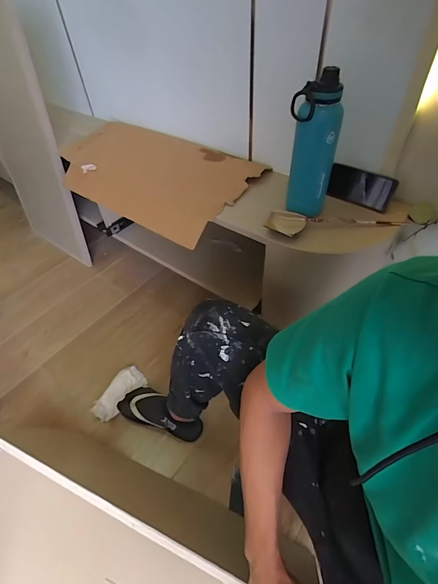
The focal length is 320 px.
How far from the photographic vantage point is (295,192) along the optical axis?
30.83 inches

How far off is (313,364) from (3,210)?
1740 mm

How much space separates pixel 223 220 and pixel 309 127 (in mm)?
275

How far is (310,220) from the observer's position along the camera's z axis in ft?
2.443

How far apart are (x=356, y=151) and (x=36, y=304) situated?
1255mm

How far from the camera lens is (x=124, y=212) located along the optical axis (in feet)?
2.892

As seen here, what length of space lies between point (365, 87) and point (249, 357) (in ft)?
1.854

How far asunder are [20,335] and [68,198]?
53.9 cm

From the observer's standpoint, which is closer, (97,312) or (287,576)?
(287,576)

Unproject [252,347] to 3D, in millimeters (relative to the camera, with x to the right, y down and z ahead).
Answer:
(57, 93, 538)

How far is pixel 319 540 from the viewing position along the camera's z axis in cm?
43.4

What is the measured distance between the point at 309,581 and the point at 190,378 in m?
0.508

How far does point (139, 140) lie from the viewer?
3.381ft

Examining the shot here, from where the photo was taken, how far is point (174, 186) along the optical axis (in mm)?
878

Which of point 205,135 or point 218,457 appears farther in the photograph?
point 205,135

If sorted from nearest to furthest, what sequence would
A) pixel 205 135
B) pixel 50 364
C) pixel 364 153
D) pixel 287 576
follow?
pixel 287 576 < pixel 364 153 < pixel 50 364 < pixel 205 135

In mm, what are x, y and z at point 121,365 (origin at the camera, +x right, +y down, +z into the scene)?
(-349, 263, 1142)

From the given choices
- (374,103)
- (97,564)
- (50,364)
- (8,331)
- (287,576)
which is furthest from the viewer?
(8,331)

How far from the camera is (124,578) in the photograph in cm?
55.3

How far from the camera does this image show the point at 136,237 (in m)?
1.196

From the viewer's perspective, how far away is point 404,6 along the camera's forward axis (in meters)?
0.467

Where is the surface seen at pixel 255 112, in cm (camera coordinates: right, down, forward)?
(13.2, -64.6, 115.2)
